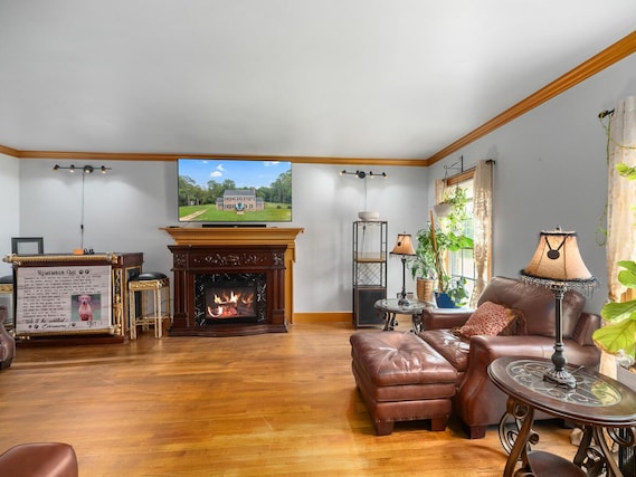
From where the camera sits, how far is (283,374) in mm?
3210

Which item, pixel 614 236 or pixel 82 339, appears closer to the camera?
pixel 614 236

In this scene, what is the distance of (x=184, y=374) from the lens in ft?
10.7

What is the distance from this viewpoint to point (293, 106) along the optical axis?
312 centimetres

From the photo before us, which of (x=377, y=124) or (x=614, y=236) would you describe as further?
(x=377, y=124)

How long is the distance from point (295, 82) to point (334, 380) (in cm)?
269

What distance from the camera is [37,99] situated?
3.01m

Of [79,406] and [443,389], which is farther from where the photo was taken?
[79,406]

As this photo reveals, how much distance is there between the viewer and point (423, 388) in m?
2.19

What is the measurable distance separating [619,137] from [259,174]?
4.16 m

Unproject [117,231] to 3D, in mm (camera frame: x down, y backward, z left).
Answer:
(-101, -4940, 3022)

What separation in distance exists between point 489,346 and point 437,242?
2337mm

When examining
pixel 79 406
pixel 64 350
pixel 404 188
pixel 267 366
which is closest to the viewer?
pixel 79 406

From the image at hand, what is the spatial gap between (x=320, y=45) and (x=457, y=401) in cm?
262

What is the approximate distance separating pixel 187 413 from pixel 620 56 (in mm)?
4016

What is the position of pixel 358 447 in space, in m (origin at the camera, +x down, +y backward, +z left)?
(1.36, -2.08, -0.26)

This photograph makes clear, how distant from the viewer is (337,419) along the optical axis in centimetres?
240

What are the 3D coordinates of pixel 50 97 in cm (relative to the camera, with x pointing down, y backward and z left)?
(-127, -296, 241)

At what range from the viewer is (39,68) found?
246 centimetres

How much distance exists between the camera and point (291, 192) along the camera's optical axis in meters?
5.11

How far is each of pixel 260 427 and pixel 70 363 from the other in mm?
2656

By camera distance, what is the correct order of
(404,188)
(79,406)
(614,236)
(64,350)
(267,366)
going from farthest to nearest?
(404,188), (64,350), (267,366), (79,406), (614,236)

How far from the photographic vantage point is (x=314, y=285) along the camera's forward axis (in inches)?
205
